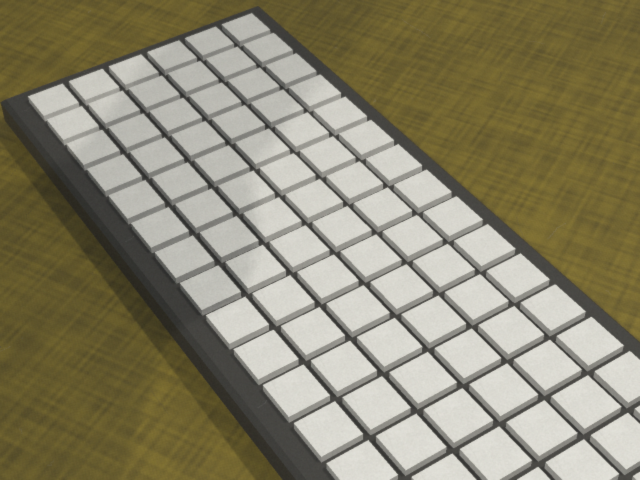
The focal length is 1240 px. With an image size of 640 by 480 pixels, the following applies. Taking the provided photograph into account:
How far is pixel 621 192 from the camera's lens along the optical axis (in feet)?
1.67

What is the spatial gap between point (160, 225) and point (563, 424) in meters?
0.17

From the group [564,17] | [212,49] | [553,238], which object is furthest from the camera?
[564,17]

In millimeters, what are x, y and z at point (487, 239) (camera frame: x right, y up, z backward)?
(62, 0, -462)

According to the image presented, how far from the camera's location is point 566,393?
409mm

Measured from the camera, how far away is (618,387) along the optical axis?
41.0cm

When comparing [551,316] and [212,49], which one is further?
[212,49]

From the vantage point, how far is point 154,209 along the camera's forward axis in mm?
477

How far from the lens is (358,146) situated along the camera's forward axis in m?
0.50

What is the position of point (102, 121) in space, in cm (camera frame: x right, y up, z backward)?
(-9.0, 4.9, -51.6)

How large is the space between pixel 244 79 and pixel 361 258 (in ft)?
0.39

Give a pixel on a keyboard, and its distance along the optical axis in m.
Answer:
(332, 269), 0.451 m

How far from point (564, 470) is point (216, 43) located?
0.26 meters

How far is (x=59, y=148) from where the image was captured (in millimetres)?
507

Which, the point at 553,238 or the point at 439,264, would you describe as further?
the point at 553,238

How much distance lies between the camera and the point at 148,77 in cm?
53.8

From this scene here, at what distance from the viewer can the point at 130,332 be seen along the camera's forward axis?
1.494ft

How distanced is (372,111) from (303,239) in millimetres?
85
